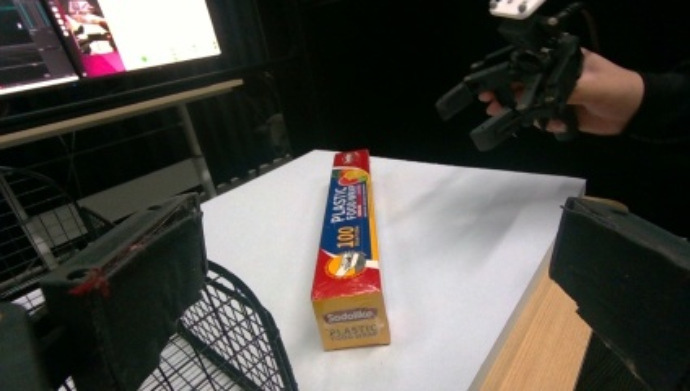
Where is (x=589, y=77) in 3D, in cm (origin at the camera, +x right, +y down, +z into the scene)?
(23.0, -11.1, 32.9)

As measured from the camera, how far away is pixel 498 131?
0.317 metres

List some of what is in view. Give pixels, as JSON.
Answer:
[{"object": "box", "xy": [350, 245]}, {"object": "basket", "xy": [236, 334]}]

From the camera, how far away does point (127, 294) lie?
0.199 ft

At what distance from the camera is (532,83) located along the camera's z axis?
12.58 inches

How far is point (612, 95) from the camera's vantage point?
0.337 meters

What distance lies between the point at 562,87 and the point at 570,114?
72mm

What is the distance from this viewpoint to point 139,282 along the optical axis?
6.3 cm

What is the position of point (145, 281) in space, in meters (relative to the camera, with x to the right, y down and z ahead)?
(-0.037, 0.016, 0.065)

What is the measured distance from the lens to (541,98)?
0.307 meters

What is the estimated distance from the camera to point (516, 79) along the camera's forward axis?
35.7 cm

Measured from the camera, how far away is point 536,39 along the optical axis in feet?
1.047
